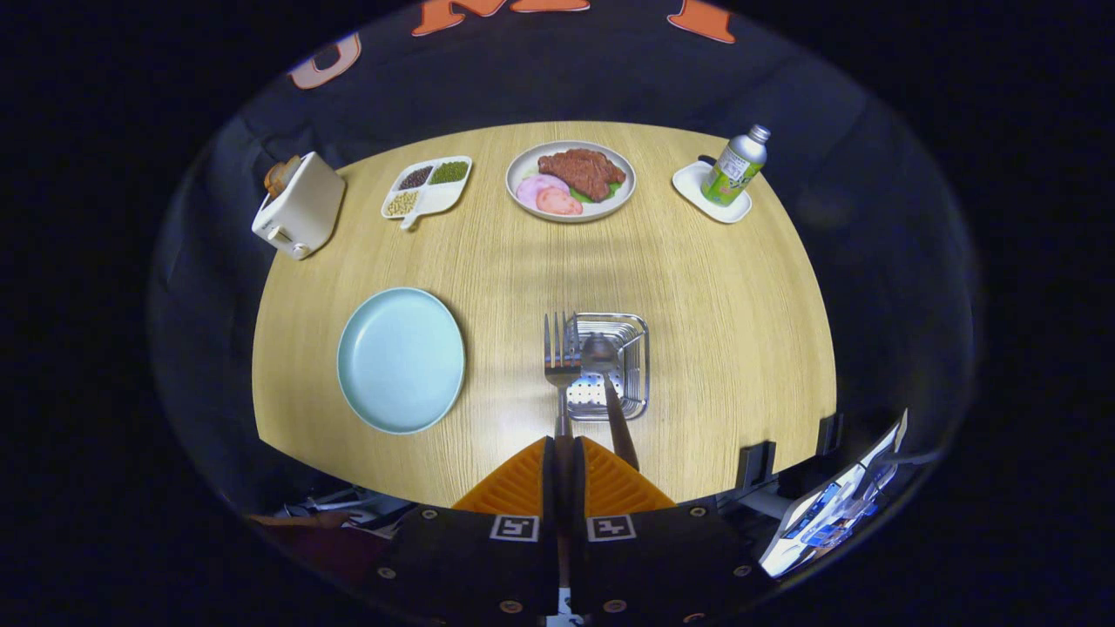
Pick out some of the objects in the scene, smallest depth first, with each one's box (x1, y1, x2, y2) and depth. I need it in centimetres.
- green bottle: [700, 125, 770, 206], 25.8 cm
- metal wire basket: [567, 313, 650, 421], 29.6 cm
- light blue plate: [337, 287, 464, 435], 32.7 cm
- brown meat: [538, 149, 625, 202], 37.8 cm
- white divided dish: [381, 156, 472, 231], 38.9 cm
- plate of food: [381, 155, 472, 231], 39.3 cm
- plate of food: [506, 140, 636, 222], 39.5 cm
- white divided dish: [672, 161, 753, 224], 40.5 cm
- white divided dish: [506, 140, 636, 222], 40.5 cm

